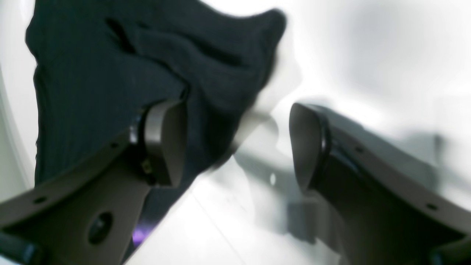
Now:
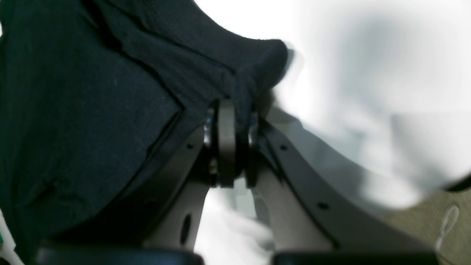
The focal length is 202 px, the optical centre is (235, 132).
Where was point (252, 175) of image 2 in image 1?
on the gripper
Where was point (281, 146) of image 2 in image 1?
on the gripper
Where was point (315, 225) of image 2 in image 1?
on the gripper
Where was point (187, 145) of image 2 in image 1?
on the gripper
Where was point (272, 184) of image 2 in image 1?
on the gripper
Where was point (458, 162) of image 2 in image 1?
out of view
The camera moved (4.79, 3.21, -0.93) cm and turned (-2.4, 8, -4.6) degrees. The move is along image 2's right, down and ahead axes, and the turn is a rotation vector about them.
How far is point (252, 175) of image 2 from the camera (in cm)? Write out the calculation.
Match in image 1: it moves with the camera, so can't triangulate
Depth by eye ≈ 9.5 cm
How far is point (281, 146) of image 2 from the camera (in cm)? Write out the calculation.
Match in image 1: it moves with the camera, so can't triangulate
Depth by eye ≈ 8.5 cm
